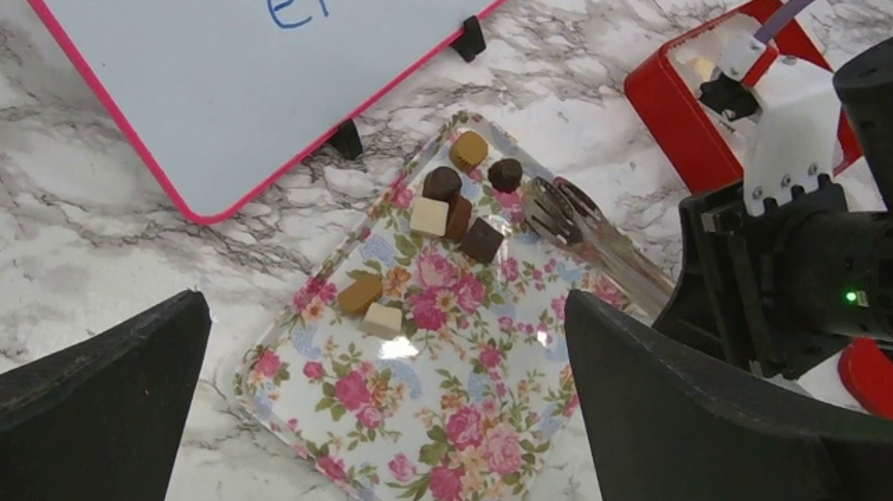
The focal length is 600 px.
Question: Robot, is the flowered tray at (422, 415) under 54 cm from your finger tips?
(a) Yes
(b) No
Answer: (a)

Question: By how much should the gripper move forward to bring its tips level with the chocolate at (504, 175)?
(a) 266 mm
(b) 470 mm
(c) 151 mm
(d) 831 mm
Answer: (a)

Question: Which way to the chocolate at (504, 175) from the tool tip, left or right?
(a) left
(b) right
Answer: (b)

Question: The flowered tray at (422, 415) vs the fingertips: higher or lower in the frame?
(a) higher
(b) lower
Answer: (b)

